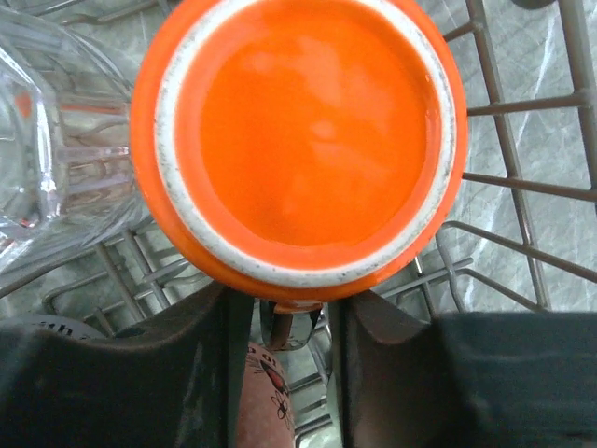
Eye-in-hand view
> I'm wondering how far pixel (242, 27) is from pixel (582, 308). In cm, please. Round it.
~26 centimeters
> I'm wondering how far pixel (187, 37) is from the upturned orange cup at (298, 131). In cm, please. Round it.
~3 centimeters
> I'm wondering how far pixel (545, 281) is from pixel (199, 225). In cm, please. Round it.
~22 centimeters
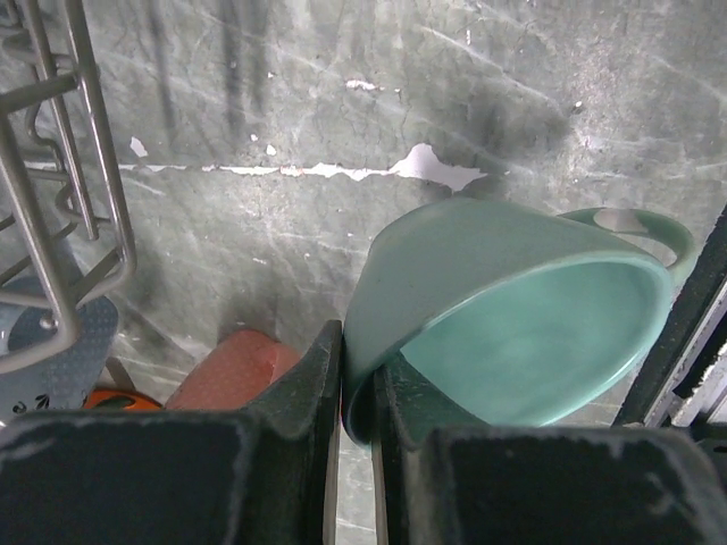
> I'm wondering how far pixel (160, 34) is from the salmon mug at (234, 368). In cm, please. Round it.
~15 centimeters
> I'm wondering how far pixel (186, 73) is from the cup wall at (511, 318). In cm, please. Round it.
~16 centimeters
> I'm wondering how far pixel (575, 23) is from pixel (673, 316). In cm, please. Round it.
~15 centimeters
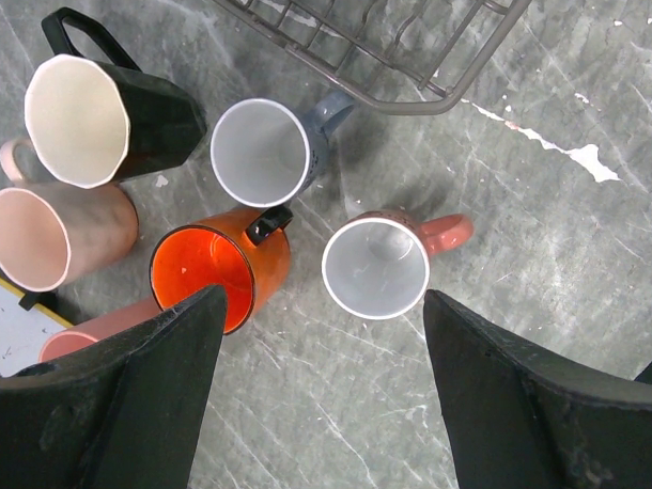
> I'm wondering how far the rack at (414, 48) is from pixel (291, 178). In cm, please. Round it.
~13 centimeters
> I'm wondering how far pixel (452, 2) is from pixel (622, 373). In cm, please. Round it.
~31 centimeters
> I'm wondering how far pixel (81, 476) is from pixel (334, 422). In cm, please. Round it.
~38 centimeters
